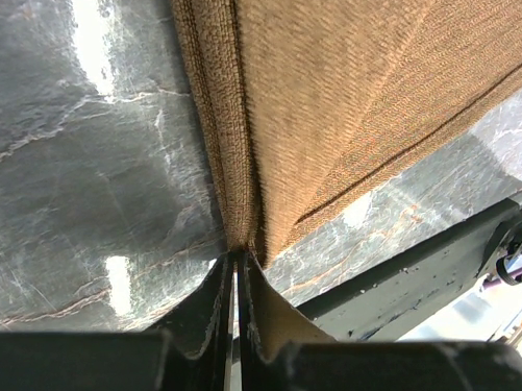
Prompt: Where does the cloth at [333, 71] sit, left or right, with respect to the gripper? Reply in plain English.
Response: To line up with the cloth, the gripper must shift right.

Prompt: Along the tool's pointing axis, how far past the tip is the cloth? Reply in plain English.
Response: Along where the gripper points, the separation between its tips and the cloth is 1.2 in.

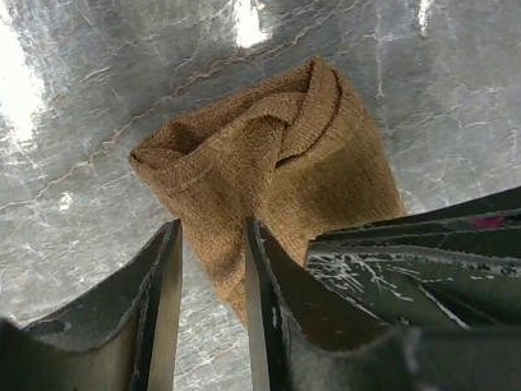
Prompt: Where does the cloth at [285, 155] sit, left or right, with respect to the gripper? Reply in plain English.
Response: To line up with the cloth, the gripper must shift right.

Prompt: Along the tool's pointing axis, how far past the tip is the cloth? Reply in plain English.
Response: Along where the gripper points, the separation between its tips and the cloth is 0.7 in.

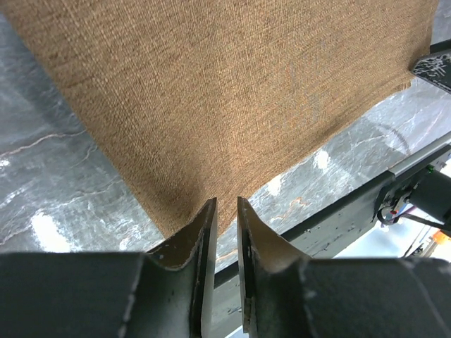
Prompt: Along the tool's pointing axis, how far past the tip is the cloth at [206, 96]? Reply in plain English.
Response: Along where the gripper points, the separation between its tips and the cloth is 1.1 in.

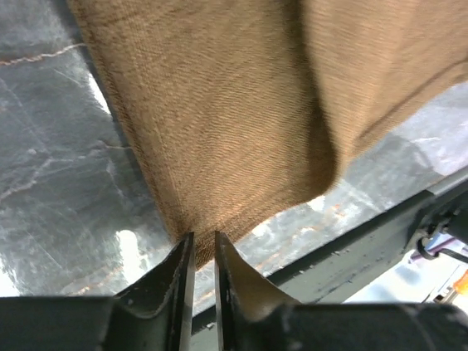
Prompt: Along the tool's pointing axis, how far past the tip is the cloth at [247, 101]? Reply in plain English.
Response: Along where the gripper points, the separation between its tips and the cloth is 1.2 in.

